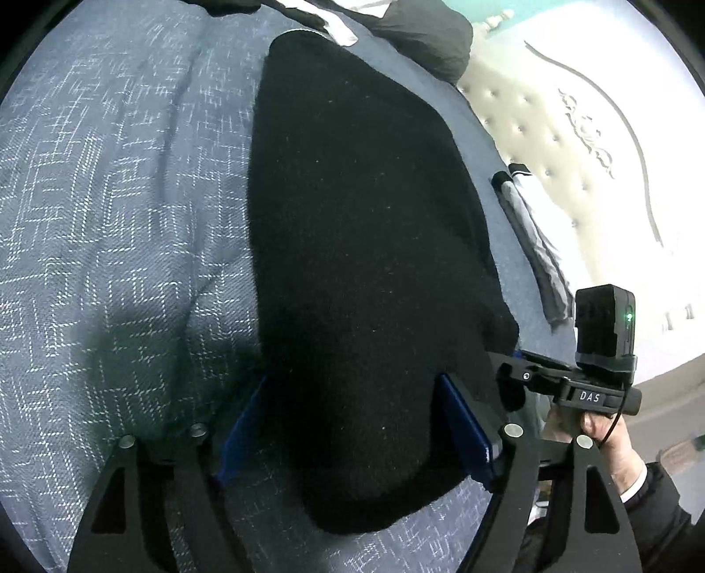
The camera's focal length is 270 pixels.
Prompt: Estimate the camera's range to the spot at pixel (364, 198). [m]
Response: I'd say 0.118 metres.

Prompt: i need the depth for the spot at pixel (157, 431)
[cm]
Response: 6.6 centimetres from the camera.

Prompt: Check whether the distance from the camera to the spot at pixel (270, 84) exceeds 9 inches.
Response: no

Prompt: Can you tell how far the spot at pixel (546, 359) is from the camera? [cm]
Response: Maybe 22.0 centimetres.

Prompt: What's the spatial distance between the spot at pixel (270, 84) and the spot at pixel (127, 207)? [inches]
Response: Looks like 5.1 inches.

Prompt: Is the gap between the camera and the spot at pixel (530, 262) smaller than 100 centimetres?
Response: yes

